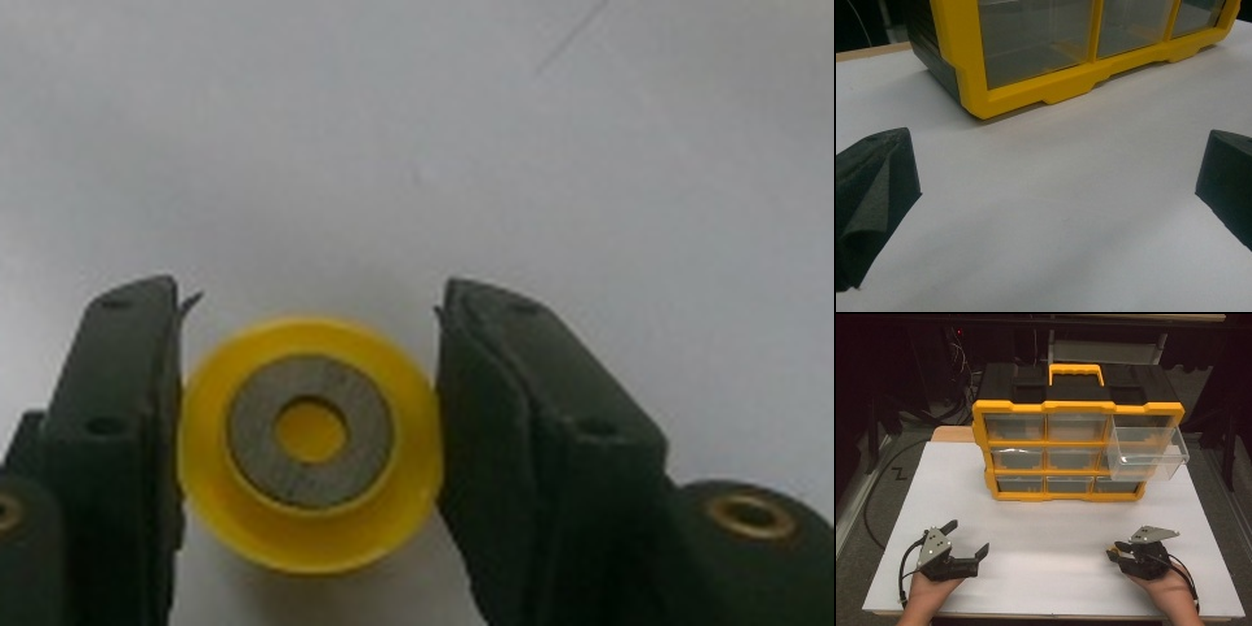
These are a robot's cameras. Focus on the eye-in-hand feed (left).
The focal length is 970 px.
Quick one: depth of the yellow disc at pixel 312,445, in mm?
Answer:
89
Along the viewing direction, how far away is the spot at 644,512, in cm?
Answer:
7.6
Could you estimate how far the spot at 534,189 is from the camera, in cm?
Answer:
15.4
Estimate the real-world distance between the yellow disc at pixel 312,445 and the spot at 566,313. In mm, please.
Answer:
64
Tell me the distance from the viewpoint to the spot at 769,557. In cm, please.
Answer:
6.9
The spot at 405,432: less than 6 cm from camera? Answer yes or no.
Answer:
no
